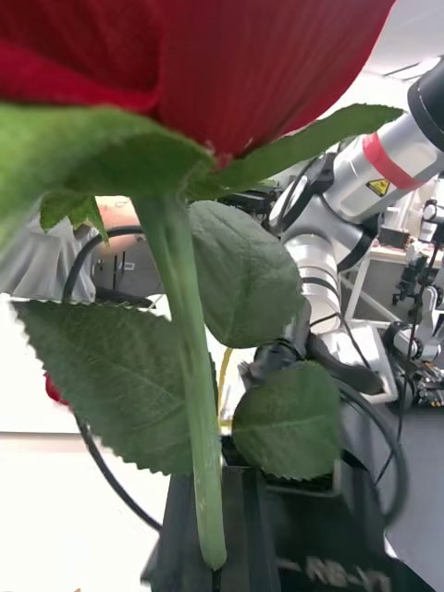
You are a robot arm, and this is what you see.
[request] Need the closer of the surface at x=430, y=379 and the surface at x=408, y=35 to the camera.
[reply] The surface at x=430, y=379.
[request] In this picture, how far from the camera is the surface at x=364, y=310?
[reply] 3.21 m.
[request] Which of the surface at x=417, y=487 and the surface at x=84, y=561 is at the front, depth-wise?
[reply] The surface at x=84, y=561.
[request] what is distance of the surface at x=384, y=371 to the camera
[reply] 0.27 m.
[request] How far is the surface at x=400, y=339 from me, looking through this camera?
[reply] 2.29 m.
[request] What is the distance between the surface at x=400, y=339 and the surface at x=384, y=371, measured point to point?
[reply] 2.29 m.
